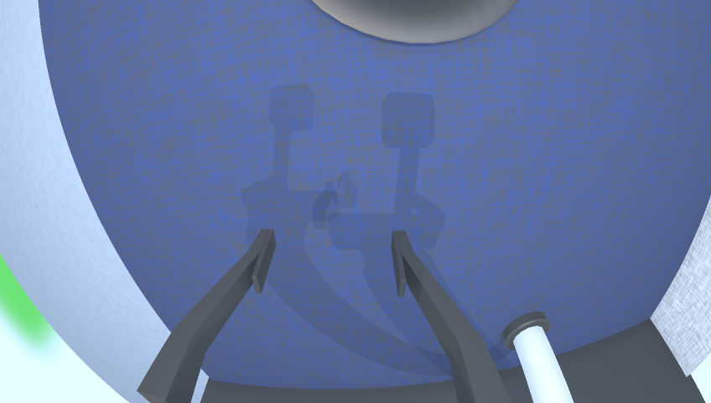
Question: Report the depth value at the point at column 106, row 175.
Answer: 317 millimeters.

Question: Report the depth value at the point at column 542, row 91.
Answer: 258 millimeters.

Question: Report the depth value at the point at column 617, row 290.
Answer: 411 millimeters.

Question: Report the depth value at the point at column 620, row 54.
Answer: 223 millimeters.

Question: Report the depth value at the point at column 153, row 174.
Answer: 315 millimeters.

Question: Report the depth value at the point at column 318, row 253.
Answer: 364 millimeters.

